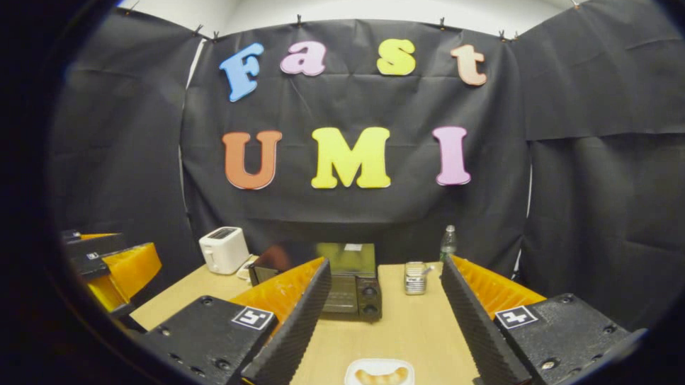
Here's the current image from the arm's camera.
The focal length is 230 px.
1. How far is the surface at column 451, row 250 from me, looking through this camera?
Its depth is about 769 mm.
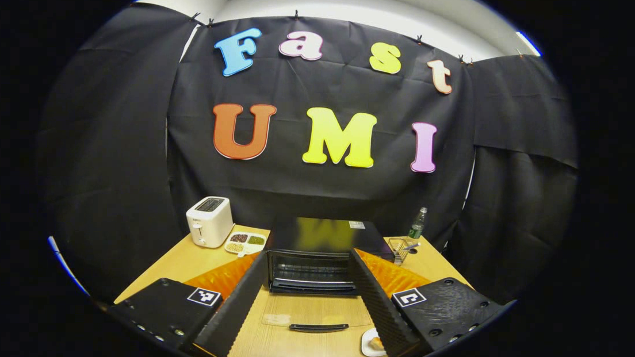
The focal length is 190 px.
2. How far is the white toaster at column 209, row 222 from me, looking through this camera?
Its depth is about 520 mm.
